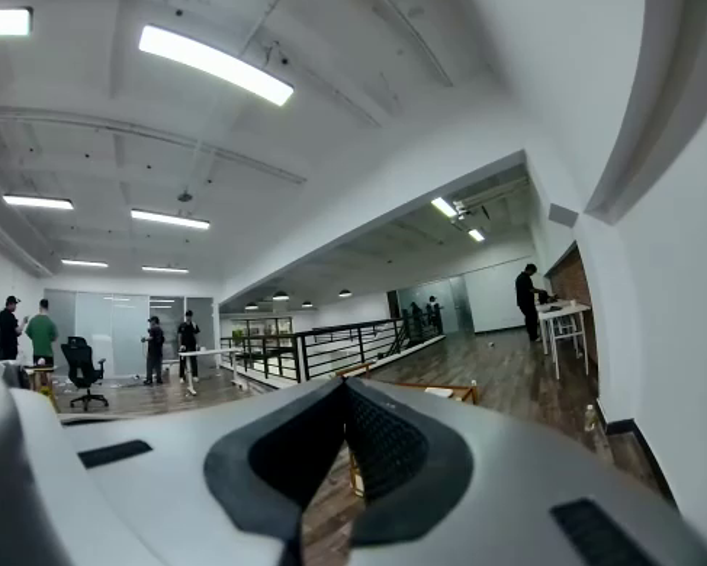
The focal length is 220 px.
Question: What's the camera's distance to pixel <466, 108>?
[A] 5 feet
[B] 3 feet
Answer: A

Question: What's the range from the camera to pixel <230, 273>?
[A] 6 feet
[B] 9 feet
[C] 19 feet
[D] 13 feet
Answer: C

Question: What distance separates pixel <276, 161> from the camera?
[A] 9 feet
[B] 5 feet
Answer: A

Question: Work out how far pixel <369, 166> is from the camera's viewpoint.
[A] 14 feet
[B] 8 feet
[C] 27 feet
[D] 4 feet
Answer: B

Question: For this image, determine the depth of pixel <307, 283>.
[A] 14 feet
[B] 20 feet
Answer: B

